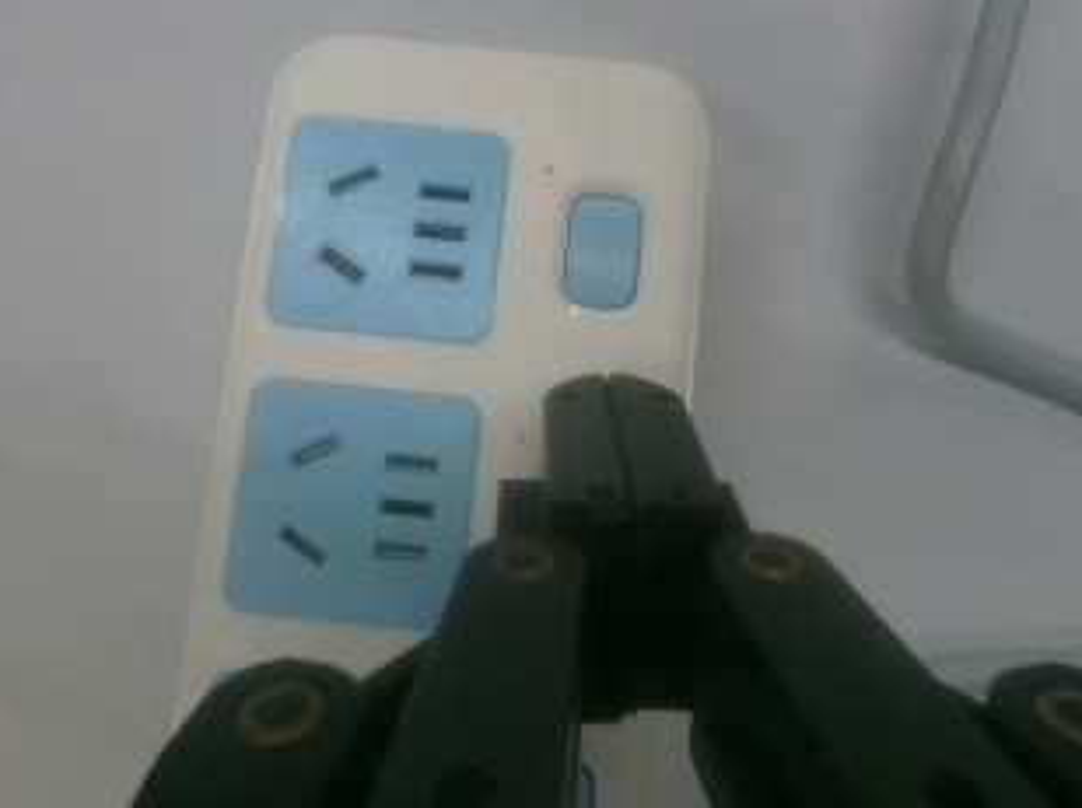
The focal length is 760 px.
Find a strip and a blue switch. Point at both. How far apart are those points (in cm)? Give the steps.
Strip: pixel (477, 337), depth ≈ 11.5 cm
Blue switch: pixel (604, 253), depth ≈ 11.8 cm
Difference in the image plane ≈ 2.3 cm
Depth difference = 11.8 − 11.5 = 0.3 cm
Total distance = √(difference in the image plane² + depth difference²) = √(2.3² + 0.3²) = 2.3 cm
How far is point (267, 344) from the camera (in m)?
0.11
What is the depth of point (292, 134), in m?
0.12
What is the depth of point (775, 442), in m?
0.14
